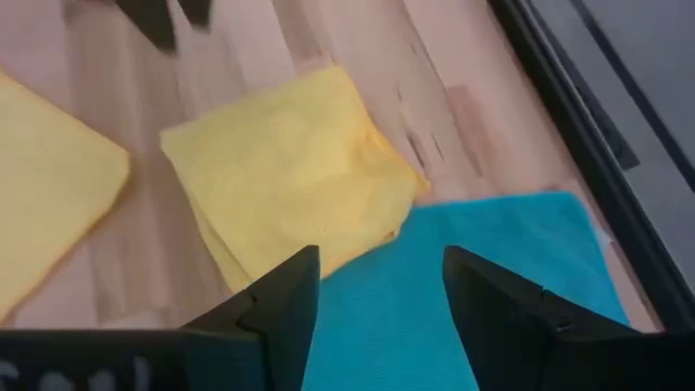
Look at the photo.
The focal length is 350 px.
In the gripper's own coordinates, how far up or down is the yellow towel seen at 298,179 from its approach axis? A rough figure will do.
Down: 3 cm.

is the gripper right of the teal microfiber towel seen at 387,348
No.

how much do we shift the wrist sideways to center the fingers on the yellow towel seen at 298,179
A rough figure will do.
Left: 5 cm.

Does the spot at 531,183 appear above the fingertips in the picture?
Yes.

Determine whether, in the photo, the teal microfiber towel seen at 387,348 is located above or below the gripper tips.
Below.

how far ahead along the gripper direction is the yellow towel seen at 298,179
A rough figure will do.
17 cm.

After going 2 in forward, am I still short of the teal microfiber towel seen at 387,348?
Yes.

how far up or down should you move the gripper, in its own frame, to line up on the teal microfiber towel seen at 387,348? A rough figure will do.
Down: 13 cm.

